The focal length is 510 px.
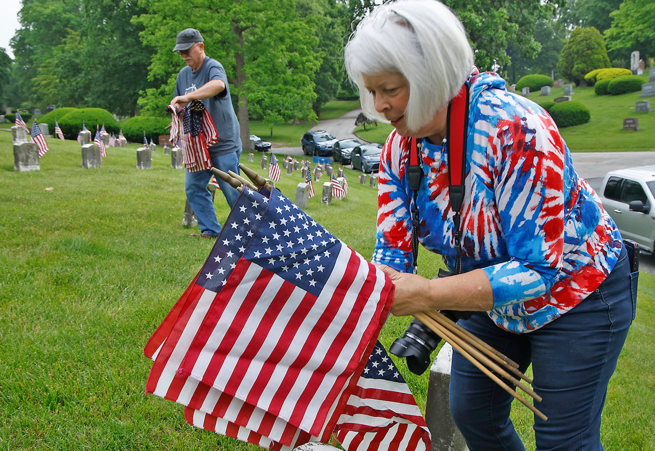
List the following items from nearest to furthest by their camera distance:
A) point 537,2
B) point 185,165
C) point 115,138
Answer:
point 185,165
point 115,138
point 537,2

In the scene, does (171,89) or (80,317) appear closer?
(80,317)

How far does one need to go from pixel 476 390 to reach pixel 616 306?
26.0 inches

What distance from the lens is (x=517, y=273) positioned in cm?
172

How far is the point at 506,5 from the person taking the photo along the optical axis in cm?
2931

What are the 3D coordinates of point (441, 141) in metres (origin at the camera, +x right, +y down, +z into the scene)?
(0.42, -0.31, 1.88)

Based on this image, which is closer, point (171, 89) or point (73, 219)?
point (73, 219)

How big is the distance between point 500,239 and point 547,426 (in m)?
0.74

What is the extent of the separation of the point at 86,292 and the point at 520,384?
3.75 metres

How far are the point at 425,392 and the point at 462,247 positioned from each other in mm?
1931

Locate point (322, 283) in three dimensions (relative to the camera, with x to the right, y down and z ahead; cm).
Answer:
(-2, 21, 189)

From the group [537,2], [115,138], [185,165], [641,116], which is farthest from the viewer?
[641,116]

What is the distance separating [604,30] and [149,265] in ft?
242

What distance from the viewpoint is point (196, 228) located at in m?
7.38

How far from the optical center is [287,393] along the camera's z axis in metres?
1.93

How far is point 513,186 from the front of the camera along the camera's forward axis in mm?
1657

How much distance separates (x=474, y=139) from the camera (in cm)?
174

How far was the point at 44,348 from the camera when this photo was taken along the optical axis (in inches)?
131

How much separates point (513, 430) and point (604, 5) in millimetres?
75553

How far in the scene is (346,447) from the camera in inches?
90.1

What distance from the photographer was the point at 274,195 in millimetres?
1870

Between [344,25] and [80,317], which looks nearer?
[80,317]

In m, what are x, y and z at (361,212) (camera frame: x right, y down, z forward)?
(0.83, -0.32, 12.41)
